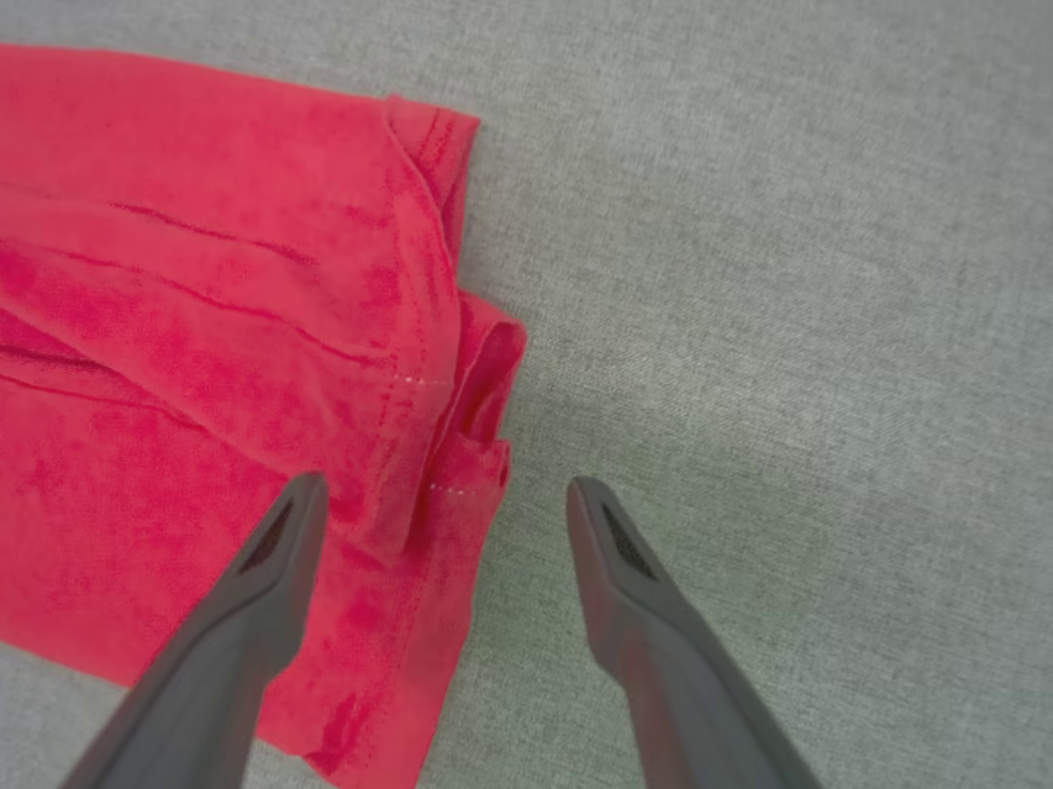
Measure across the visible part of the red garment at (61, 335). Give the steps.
Real size ~ 16.9 cm
Endpoints: (11, 642), (108, 53)
Size in the image = sqrt((108 - 11)**2 + (642 - 53)**2) = 597 px
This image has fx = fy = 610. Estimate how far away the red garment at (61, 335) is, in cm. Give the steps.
Distance from the camera = focal length * real size / size in the image = 610 * 16.9 / 597 = 17.3 cm
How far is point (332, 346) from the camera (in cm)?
14.5
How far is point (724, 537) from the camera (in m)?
0.152
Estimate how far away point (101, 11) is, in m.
0.186
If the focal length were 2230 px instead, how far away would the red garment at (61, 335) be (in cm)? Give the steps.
Distance from the camera = focal length * real size / size in the image = 2230 * 16.9 / 597 = 63.1 cm
